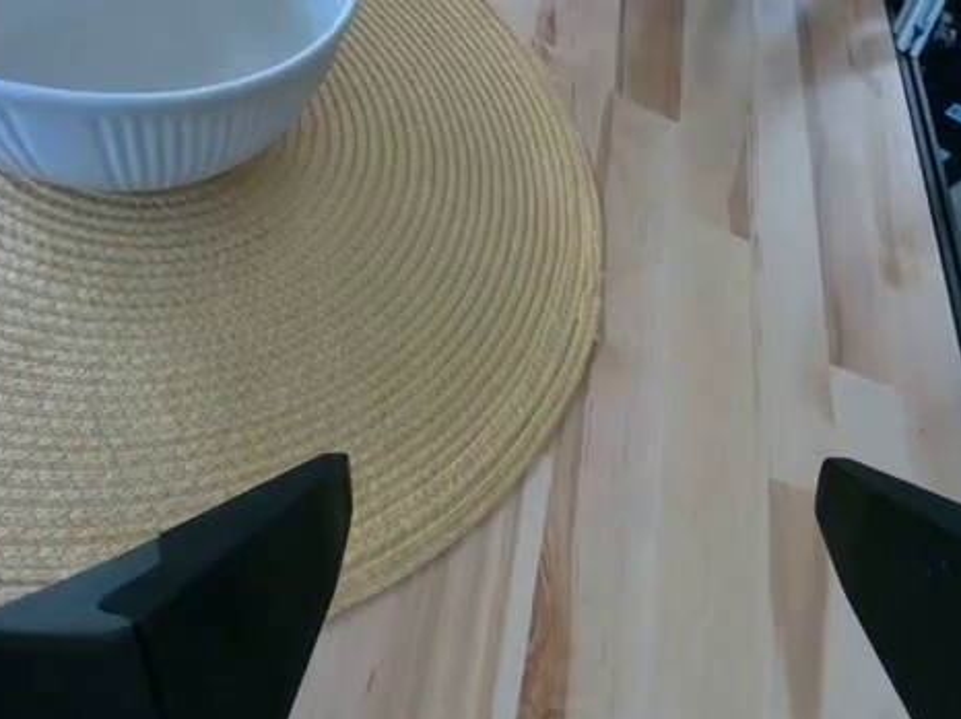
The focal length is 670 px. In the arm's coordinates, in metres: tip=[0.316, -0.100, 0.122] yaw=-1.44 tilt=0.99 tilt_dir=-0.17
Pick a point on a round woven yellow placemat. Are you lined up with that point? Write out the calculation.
Round woven yellow placemat: pixel (141, 347)
Going straight down, the gripper lands at: (415, 637)
Gap right in the image: about -0.096 m
Gap up in the image: about 0.076 m
Image right, in the arm's axes = (cos(yaw), sin(yaw)) = (cos(-1.44), sin(-1.44)) = (0.130, -0.991)
Image up, in the arm's axes = (-sin(yaw), cos(yaw)) = (0.991, 0.130)
Move = gap right * image right + gap up * image up = -0.096 * (0.130, -0.991) + 0.076 * (0.991, 0.130) = (0.063, 0.105) m
Goal = tip + move = (0.316, -0.100) + (0.063, 0.105) = (0.379, 0.005) m
Distance to move = sqrt(0.063^2 + 0.105^2) = 0.122 m
Lined up (within 0.02 m)? 0.122 >= 0.02, so no
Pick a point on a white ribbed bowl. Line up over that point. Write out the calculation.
White ribbed bowl: pixel (149, 104)
Going straight down, the gripper lands at: (415, 637)
Gap right in the image: about -0.098 m
Gap up in the image: about 0.104 m
Image right, in the arm's axes = (cos(yaw), sin(yaw)) = (cos(-1.44), sin(-1.44)) = (0.130, -0.991)
Image up, in the arm's axes = (-sin(yaw), cos(yaw)) = (0.991, 0.130)
Move = gap right * image right + gap up * image up = -0.098 * (0.130, -0.991) + 0.104 * (0.991, 0.130) = (0.090, 0.111) m
Goal = tip + move = (0.316, -0.100) + (0.090, 0.111) = (0.406, 0.011) m
Distance to move = sqrt(0.090^2 + 0.111^2) = 0.143 m
Lined up to begin with (within 0.02 m)? 0.143 >= 0.02, so no
